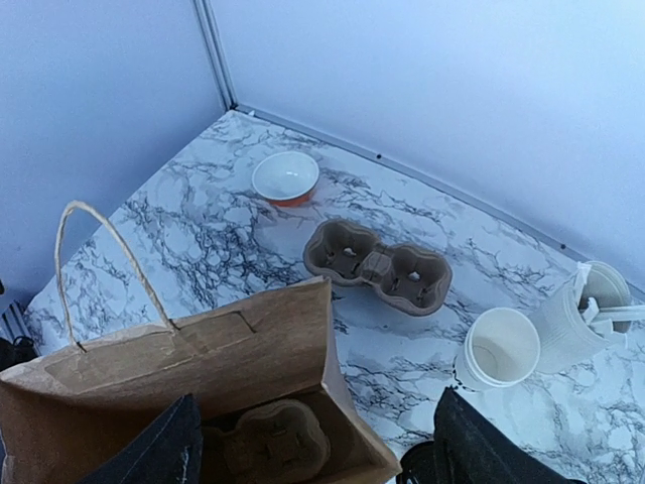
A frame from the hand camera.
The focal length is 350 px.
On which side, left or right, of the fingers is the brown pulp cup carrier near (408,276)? Right
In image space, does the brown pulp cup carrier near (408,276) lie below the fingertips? No
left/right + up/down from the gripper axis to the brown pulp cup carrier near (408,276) Right 0.145m, down 0.190m
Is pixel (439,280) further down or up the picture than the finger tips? Up
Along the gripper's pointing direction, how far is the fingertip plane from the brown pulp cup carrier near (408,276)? 0.379m
